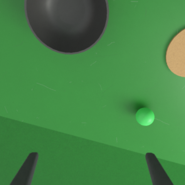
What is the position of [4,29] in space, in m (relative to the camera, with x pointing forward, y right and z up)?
(0.340, -0.162, 0.116)

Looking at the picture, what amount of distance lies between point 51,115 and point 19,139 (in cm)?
136.9

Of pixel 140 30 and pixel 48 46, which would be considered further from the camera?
pixel 140 30

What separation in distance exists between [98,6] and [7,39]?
0.182 m

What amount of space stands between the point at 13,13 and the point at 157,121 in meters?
0.381

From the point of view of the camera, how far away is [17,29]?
33.9 centimetres

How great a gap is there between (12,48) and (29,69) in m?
0.051

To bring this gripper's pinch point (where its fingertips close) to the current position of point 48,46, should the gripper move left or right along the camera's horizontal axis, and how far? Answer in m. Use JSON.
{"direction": "left", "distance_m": 0.071}

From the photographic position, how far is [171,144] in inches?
18.93

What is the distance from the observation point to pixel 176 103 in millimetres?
414

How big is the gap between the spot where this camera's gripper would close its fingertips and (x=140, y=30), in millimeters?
270

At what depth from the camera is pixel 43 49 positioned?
1.171ft

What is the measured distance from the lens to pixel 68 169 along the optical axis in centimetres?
184.1

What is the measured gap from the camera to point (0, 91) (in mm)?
411

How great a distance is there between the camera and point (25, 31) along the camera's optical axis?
340mm

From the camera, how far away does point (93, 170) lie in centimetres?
183.6

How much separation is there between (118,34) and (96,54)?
55 mm

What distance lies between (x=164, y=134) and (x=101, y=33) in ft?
1.025

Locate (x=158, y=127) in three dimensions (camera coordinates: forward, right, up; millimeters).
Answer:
(451, 162, -85)

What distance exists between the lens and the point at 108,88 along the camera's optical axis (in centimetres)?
39.8

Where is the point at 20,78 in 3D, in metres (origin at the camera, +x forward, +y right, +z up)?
(0.391, -0.153, 0.031)
